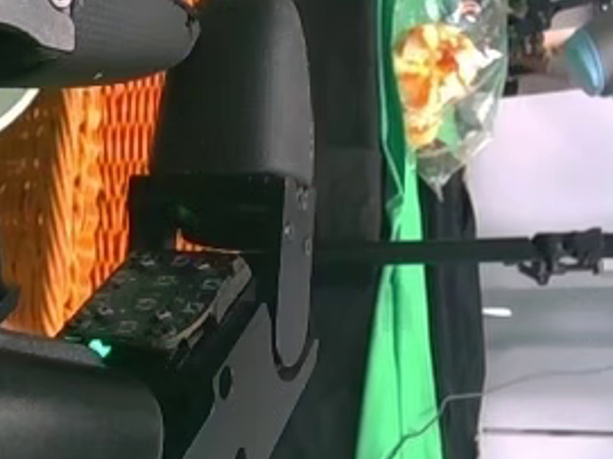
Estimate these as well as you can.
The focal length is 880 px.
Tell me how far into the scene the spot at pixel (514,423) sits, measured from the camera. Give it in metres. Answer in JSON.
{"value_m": 1.945}
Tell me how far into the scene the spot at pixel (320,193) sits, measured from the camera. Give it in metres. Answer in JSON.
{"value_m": 0.982}
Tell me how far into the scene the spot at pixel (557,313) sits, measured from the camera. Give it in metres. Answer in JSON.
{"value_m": 1.711}
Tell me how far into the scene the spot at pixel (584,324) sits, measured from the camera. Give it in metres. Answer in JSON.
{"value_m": 1.695}
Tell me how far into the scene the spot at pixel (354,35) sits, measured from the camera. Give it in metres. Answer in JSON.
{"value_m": 1.025}
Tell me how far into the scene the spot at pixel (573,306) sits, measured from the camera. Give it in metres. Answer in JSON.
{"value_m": 1.706}
